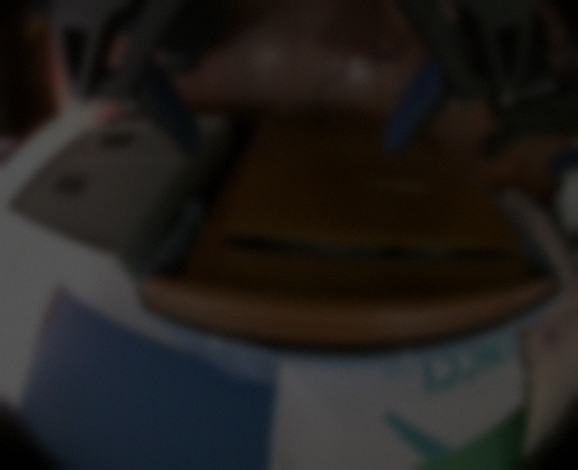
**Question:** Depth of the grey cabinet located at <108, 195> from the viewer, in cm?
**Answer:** About 26.5 cm.

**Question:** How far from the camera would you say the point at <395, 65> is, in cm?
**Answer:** About 38.6 cm.

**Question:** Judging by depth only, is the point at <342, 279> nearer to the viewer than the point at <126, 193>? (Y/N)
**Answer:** Y.

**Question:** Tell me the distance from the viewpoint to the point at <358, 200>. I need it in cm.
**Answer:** About 27.2 cm.

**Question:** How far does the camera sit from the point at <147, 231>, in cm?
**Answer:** About 24.0 cm.

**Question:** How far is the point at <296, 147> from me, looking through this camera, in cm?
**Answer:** About 40.2 cm.

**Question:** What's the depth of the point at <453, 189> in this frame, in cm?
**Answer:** About 30.7 cm.

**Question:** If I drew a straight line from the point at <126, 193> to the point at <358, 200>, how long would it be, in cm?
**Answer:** About 32.9 cm.

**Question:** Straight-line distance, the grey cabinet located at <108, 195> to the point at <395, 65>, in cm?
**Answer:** About 62.4 cm.

